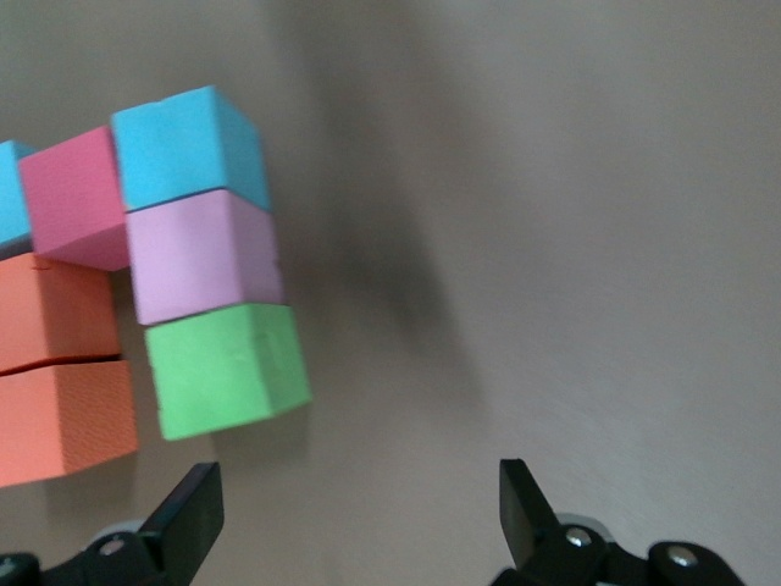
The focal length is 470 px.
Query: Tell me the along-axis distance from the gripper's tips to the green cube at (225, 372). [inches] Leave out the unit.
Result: 3.0
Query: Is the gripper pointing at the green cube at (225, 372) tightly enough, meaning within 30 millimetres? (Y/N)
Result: N.
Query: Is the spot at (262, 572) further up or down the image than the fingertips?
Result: Down.
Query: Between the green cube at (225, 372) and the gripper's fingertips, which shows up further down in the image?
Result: The gripper's fingertips.
